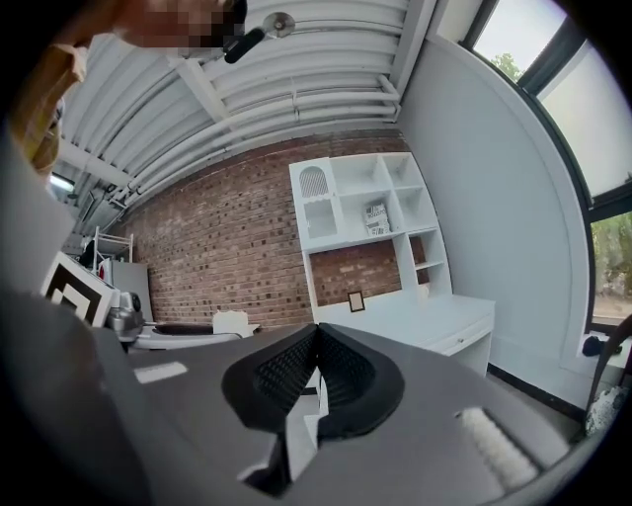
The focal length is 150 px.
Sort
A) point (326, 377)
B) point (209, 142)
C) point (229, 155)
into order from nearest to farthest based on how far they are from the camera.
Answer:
point (326, 377), point (209, 142), point (229, 155)

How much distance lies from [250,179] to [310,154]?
67.0cm

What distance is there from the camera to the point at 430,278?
1.044 metres

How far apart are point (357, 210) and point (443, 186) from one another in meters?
0.799

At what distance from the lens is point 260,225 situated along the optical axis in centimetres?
129.6

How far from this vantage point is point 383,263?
3.936 ft

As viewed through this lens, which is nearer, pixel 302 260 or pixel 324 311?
pixel 324 311

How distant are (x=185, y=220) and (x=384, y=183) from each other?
2071 millimetres

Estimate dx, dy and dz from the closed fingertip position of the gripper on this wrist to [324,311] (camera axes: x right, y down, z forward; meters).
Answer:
(0.043, 0.444, 0.981)

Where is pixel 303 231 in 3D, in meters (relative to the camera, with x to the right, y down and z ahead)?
(-0.102, -0.098, 0.939)

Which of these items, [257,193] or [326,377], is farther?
[257,193]

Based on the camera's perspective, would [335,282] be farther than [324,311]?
Yes

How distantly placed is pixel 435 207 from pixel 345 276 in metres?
1.062

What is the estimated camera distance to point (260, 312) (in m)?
1.183

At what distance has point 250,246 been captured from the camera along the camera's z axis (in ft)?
4.170

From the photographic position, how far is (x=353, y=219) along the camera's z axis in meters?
1.188

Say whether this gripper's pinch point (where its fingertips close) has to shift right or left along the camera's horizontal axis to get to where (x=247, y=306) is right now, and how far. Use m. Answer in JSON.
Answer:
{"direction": "left", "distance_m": 0.634}

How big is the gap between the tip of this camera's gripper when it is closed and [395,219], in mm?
1079

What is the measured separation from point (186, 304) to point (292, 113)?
2.236 metres

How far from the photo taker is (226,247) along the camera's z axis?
1280mm

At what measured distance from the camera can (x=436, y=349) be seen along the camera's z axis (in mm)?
482

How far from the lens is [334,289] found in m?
1.189

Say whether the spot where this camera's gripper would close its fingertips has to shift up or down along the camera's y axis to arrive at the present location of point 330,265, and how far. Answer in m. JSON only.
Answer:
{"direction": "down", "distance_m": 0.098}

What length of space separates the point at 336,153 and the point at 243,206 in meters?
1.070

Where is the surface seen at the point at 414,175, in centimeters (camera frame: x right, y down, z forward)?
(76.9, -58.3, 102.4)

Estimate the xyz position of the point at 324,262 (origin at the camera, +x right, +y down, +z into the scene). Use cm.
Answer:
(3.9, 12.7, 122.3)

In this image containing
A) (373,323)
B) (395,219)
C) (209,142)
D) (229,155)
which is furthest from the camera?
(229,155)
